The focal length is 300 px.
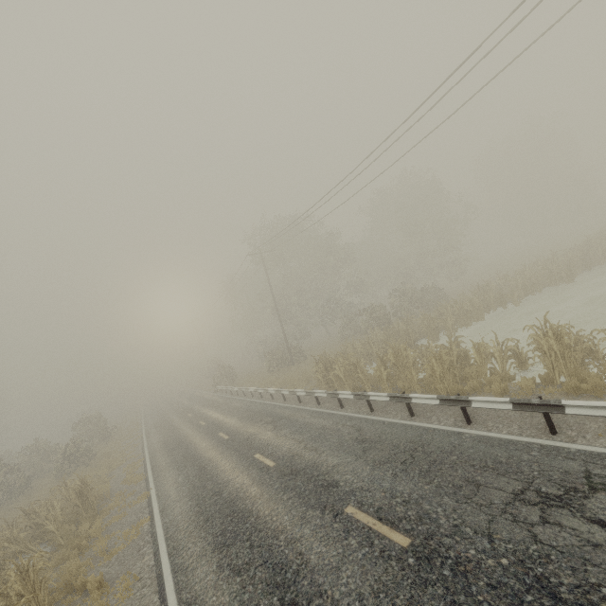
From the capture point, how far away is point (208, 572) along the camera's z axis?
6566mm

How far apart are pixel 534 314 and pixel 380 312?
11.2 metres

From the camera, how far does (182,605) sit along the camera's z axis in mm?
6020

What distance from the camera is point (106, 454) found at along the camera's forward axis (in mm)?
22344

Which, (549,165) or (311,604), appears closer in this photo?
(311,604)

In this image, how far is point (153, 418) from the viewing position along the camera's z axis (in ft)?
107

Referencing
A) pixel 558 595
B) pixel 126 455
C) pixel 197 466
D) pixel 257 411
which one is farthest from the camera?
pixel 126 455

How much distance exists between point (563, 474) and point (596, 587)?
212 cm

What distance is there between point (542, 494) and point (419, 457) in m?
2.66

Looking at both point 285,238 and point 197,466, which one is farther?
point 285,238

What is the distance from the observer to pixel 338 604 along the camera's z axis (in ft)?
15.3

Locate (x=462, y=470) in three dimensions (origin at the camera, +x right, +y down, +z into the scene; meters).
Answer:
(3.40, 3.56, 6.45)

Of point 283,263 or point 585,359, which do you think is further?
point 283,263

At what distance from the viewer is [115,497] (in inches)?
555

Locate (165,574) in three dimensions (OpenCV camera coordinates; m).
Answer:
(-3.26, 6.42, 7.17)

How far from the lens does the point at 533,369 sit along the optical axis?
1080cm

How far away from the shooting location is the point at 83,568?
8930mm

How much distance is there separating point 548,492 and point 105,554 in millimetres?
12058

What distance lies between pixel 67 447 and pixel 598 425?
30052mm

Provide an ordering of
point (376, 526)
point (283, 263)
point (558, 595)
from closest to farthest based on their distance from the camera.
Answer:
point (558, 595) → point (376, 526) → point (283, 263)

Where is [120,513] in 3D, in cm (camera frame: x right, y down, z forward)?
(-728, 841, 1210)

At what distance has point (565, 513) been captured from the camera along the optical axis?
15.2 ft
